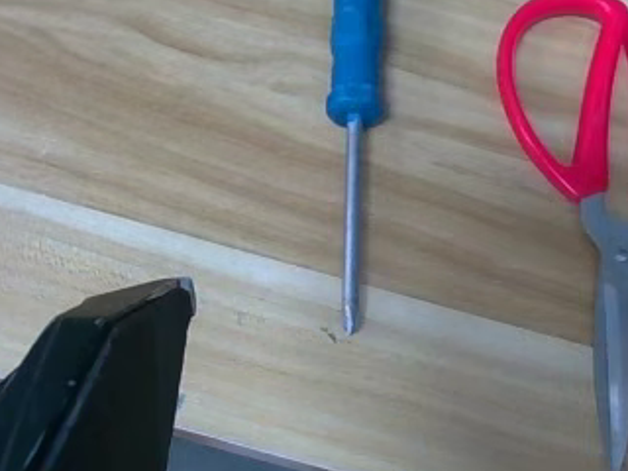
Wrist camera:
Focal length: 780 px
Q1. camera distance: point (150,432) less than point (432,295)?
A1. yes

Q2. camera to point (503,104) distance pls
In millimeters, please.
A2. 258

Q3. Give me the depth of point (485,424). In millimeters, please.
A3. 222

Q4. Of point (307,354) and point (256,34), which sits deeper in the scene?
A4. point (256,34)

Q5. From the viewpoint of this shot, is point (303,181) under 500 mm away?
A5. yes

